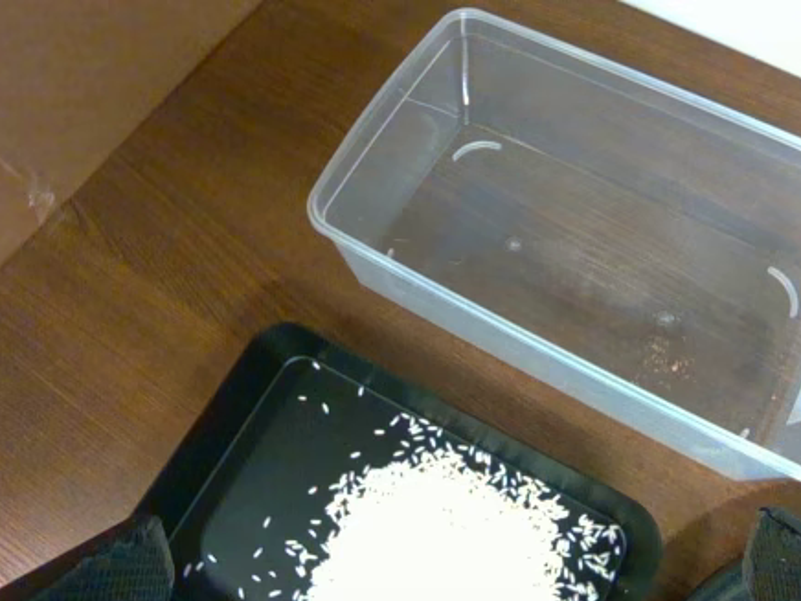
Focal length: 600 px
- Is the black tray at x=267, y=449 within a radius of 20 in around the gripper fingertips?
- yes
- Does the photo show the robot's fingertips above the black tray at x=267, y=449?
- no
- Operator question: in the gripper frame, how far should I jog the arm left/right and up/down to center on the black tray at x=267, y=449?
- left 5.0 in / down 6.5 in
